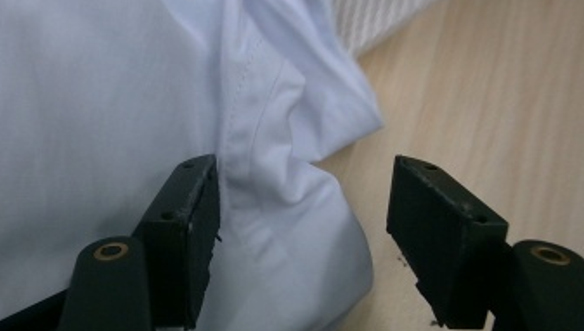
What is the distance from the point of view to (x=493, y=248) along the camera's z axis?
2.72 inches

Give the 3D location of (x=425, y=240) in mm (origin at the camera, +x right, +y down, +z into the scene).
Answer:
(28, 16, 81)

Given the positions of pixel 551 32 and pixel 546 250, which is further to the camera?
pixel 551 32

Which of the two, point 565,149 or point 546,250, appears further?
point 565,149

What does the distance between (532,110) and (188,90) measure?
0.415 feet

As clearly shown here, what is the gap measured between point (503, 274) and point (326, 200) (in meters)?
0.041

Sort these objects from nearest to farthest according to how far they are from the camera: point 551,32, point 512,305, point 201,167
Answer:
point 512,305 → point 201,167 → point 551,32

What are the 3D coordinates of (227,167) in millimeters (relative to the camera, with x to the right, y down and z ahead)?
(-17, 0, 98)

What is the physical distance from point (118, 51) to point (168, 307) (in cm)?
7.6

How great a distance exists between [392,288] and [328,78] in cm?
6.9

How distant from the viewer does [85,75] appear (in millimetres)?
101

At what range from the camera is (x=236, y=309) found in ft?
0.273

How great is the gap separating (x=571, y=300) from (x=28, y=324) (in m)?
0.080

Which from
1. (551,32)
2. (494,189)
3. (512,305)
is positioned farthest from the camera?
(551,32)

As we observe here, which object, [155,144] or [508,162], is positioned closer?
[155,144]

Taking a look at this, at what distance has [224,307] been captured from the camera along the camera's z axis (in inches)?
3.27

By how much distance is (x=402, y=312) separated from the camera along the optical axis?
121 mm

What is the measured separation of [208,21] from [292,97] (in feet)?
0.118

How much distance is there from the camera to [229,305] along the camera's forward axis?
83mm

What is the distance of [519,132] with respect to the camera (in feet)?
0.467

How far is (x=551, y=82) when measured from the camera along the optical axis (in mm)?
149

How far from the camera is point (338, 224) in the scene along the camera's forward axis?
9.3 cm

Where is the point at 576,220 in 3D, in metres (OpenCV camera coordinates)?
(0.097, 0.019, 0.134)
